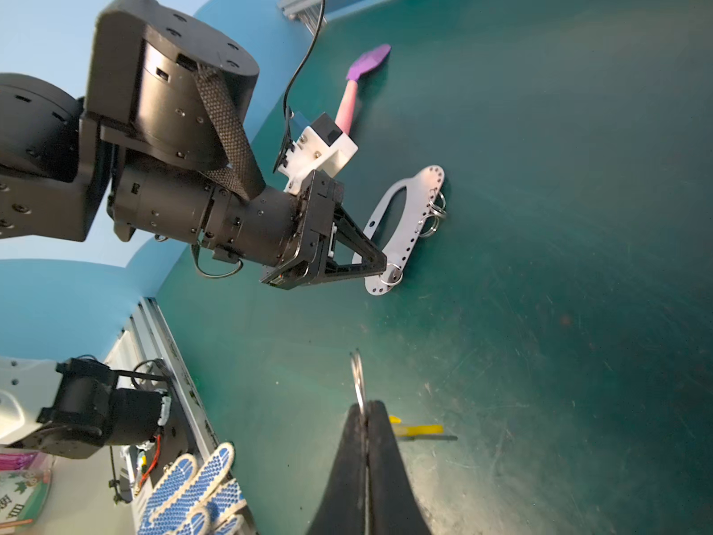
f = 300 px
What distance is the keys at pixel (418, 430) from the camera at?
a: 101.4 cm
b: 24.8 cm
c: 205.1 cm
d: 50.1 cm

b

How much further from the camera does the point at (46, 398) appear to be than the point at (293, 249)?
a: 12.4 cm
b: 6.2 cm
c: 3.1 cm
d: 24.6 cm

a

Need depth of the point at (648, 249) from the camera.
a: 20.0 cm
b: 9.3 cm

a

